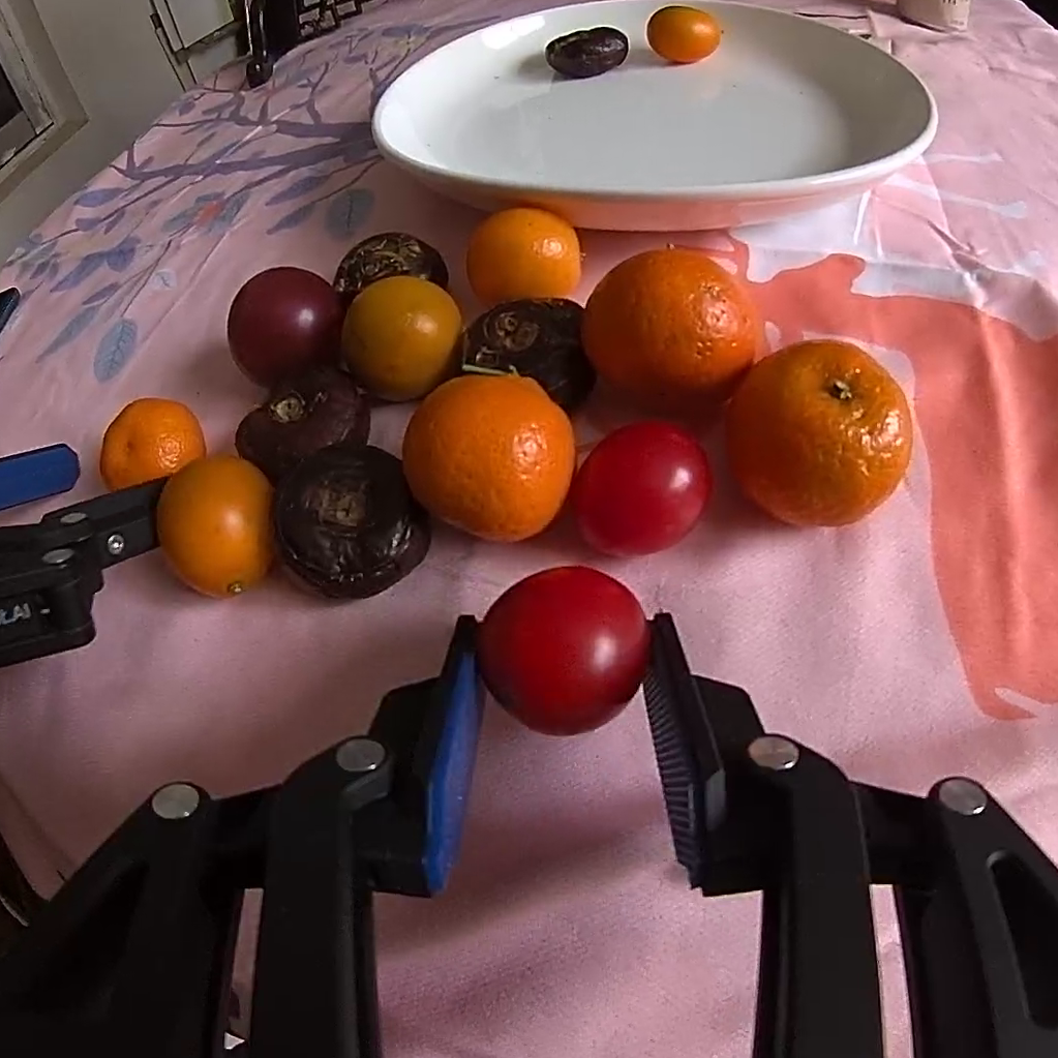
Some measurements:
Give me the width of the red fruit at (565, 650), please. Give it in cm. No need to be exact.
3 cm
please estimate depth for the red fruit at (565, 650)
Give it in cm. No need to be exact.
10 cm
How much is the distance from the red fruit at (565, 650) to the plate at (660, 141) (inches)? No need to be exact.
9 in
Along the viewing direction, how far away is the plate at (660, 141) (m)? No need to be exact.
0.25 m
